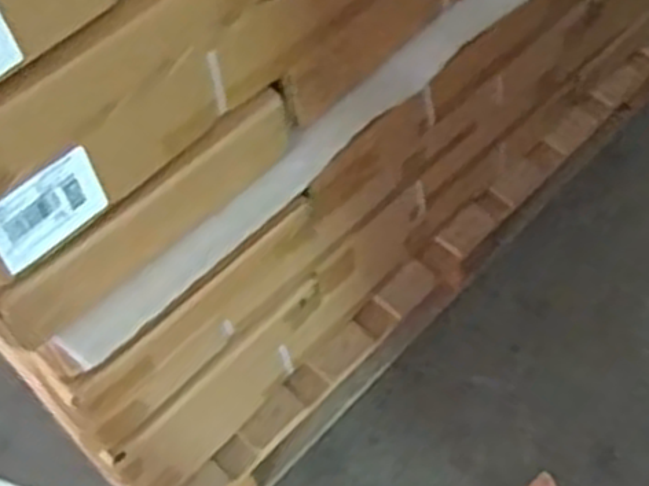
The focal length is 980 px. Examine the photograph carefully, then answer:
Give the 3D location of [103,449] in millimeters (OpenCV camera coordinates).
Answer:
(-250, 234, 1200)

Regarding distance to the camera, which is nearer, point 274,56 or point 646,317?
point 274,56

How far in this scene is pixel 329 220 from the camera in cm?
125.1

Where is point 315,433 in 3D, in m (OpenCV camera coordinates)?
(-0.010, 0.284, 1.546)

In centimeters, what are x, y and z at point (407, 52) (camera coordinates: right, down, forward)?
(9.7, -22.1, 112.2)

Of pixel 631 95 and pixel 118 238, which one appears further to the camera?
pixel 631 95

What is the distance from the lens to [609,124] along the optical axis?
178.4 cm

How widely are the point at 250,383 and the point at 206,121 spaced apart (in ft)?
1.714

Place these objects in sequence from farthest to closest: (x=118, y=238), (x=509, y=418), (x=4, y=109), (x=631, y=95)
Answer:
(x=631, y=95), (x=509, y=418), (x=118, y=238), (x=4, y=109)

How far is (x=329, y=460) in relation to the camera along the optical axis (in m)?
1.533

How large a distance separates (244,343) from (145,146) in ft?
1.456

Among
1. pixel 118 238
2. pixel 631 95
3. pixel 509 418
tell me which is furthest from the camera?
pixel 631 95

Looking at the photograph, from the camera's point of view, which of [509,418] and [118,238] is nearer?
[118,238]

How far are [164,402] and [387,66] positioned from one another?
0.481 meters

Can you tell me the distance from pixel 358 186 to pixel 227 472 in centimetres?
44.1

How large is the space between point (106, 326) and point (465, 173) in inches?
27.67

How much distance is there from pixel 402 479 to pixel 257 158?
0.701m

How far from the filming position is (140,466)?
1274 millimetres

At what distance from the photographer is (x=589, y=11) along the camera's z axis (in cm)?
147.6

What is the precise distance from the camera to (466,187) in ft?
5.052

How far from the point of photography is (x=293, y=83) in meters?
1.017

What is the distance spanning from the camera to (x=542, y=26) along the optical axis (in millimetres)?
1375

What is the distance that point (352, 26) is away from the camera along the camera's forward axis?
3.414ft
